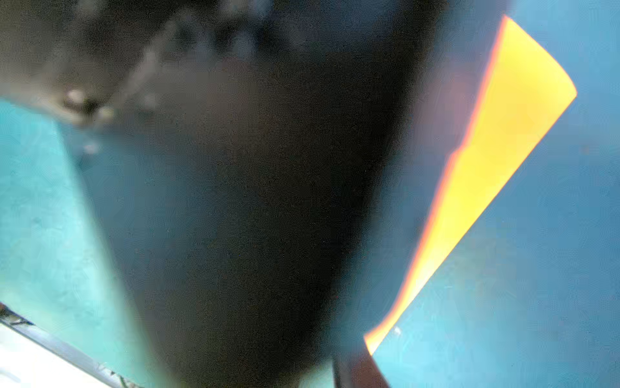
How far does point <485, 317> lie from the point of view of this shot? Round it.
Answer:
about 15 cm
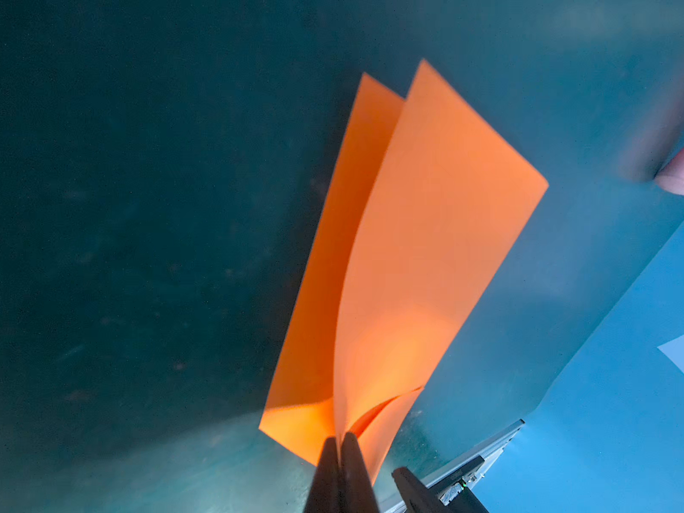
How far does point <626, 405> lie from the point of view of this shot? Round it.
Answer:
about 46 cm
